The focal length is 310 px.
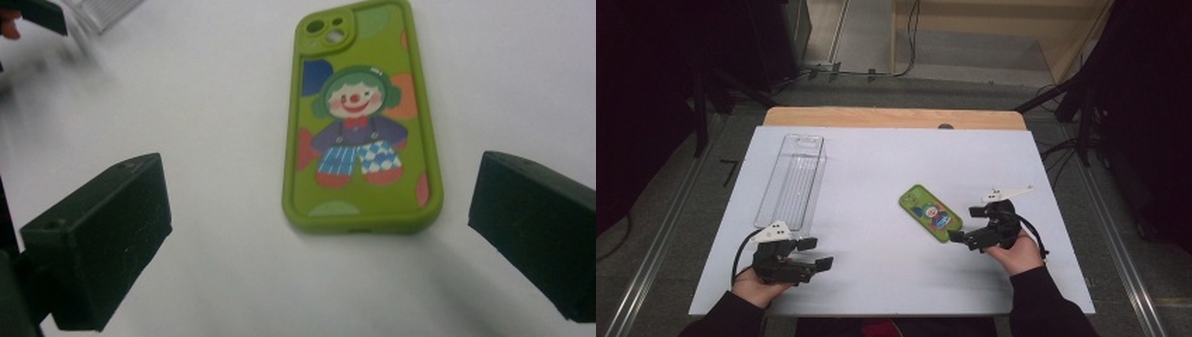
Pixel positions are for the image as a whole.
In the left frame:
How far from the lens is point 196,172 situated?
7.67 inches

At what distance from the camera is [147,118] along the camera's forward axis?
23.3 centimetres

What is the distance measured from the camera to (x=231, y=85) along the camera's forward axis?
0.726ft

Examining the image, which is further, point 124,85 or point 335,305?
point 124,85

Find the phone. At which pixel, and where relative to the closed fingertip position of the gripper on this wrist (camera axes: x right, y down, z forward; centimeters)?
(361,119), offset (2.5, -3.2, 5.0)

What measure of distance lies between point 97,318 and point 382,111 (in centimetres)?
14.5

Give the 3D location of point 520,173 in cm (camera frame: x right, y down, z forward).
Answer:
(5.3, 0.1, 7.1)

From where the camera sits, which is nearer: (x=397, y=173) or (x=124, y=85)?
(x=397, y=173)

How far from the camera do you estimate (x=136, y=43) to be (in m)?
0.288

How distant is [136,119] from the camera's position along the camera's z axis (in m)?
0.237

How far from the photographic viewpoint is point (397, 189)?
14.0 cm

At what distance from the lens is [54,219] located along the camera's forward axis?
0.057 meters

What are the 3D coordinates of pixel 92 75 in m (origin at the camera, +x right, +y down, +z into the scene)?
(-0.194, -0.088, 0.287)

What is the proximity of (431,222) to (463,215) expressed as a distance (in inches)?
0.54

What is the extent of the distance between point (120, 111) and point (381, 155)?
21.4 centimetres

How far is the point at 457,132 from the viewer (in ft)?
0.506

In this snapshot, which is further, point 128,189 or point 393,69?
point 393,69
